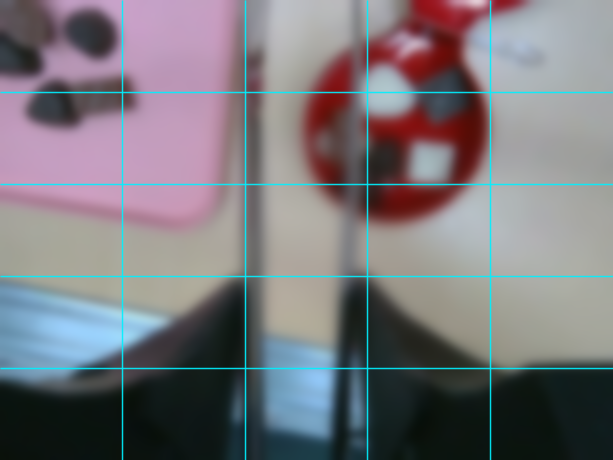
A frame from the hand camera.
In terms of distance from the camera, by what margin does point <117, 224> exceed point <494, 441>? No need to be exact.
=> 290mm farther.
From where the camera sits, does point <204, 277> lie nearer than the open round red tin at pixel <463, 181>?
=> Nope
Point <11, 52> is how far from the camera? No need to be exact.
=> 270mm.
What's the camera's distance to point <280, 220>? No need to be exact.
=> Roughly 323mm from the viewpoint.
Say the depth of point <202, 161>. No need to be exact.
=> It's roughly 307mm from the lens.
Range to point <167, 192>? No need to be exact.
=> Roughly 316mm.
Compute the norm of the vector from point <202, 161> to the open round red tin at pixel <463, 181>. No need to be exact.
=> About 171mm.
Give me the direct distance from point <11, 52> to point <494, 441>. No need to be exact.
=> About 327mm.
